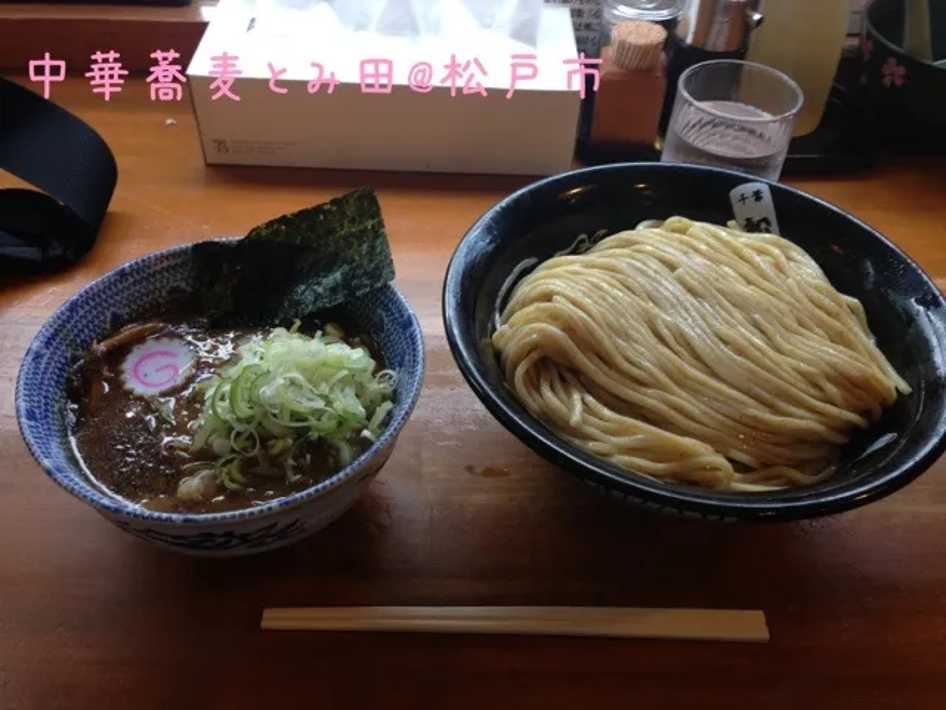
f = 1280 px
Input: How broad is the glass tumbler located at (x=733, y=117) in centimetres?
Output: 7.6 centimeters
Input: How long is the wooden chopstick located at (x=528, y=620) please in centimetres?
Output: 21.5 centimeters
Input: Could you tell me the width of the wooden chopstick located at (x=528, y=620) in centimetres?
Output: 1.1 centimeters
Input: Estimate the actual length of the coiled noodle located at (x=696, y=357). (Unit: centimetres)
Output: 18.4 centimeters
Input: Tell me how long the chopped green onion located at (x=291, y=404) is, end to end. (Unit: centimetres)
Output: 9.1 centimeters
